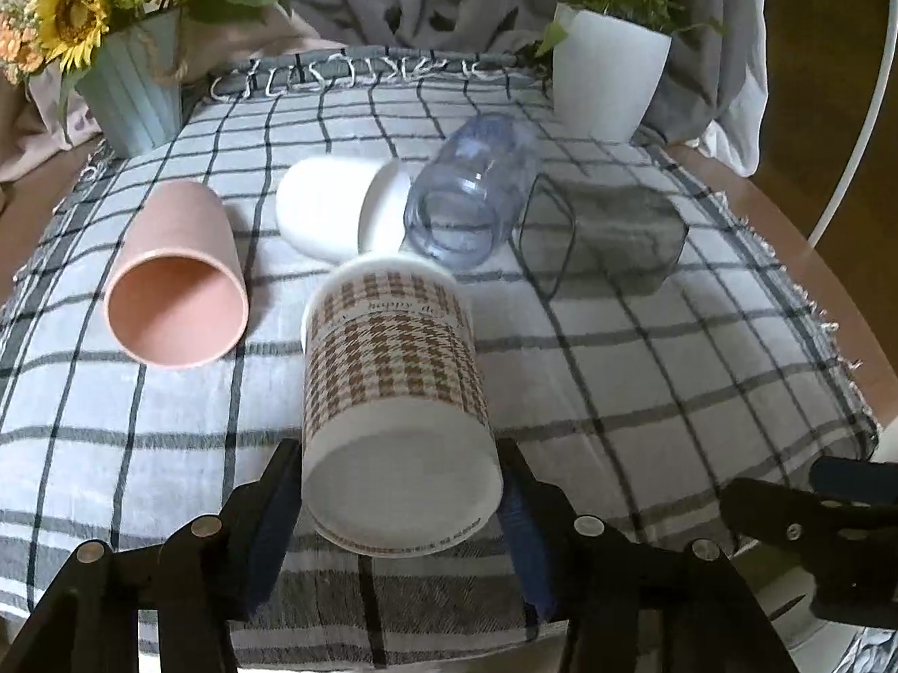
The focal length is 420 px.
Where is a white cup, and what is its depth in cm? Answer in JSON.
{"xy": [339, 207], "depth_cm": 20.3}
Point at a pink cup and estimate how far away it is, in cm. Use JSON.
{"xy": [177, 295], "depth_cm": 22.2}
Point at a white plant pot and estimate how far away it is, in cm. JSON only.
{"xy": [610, 63], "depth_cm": 32.4}
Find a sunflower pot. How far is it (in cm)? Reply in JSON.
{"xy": [128, 88], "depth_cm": 31.2}
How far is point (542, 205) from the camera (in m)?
0.22
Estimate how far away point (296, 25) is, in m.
0.45
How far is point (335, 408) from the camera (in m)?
0.10
